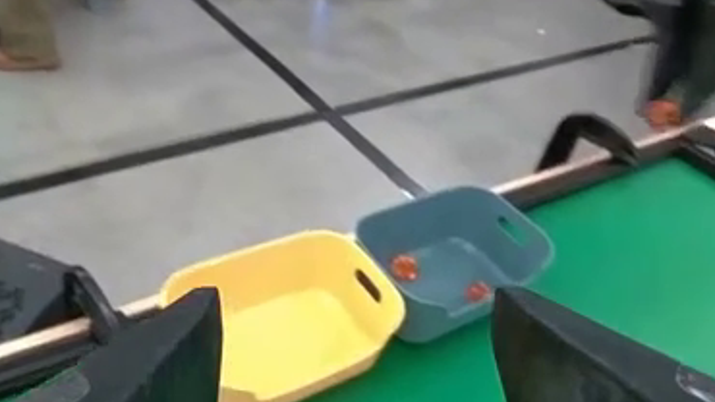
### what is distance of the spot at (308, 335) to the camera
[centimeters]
47.1 centimeters

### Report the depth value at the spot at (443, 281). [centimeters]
54.8 centimeters

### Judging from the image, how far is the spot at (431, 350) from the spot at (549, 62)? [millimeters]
2753 millimeters

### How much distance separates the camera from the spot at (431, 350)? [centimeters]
49.2 centimeters

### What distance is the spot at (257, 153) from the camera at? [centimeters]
205.1 centimeters

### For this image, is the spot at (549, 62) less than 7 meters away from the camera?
yes

